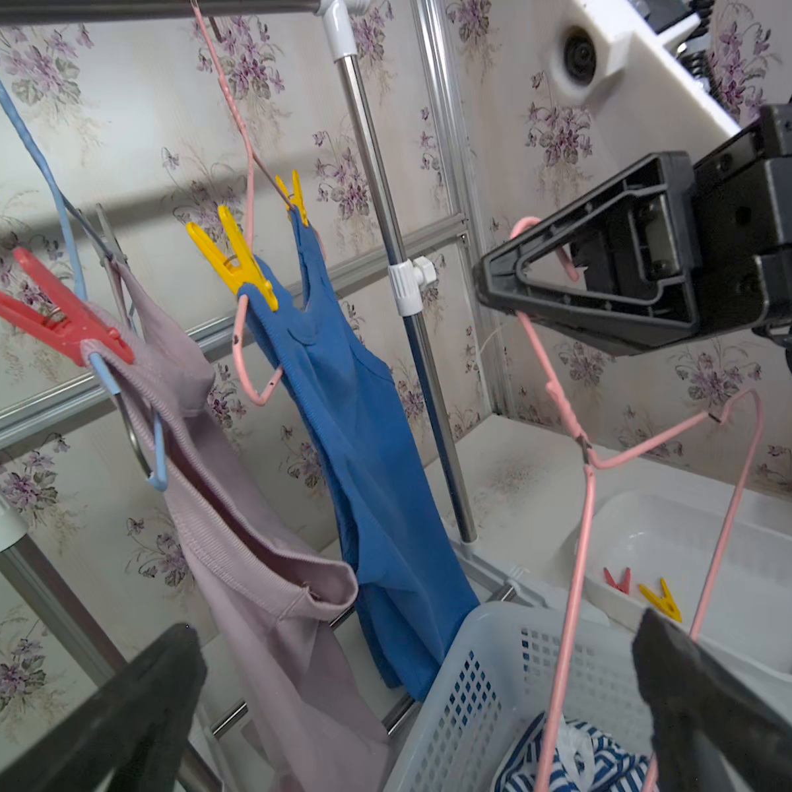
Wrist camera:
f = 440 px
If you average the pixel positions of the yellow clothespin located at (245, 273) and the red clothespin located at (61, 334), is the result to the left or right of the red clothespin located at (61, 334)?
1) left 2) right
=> 2
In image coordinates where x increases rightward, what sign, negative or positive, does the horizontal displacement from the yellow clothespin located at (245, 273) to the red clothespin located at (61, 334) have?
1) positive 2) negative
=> 2
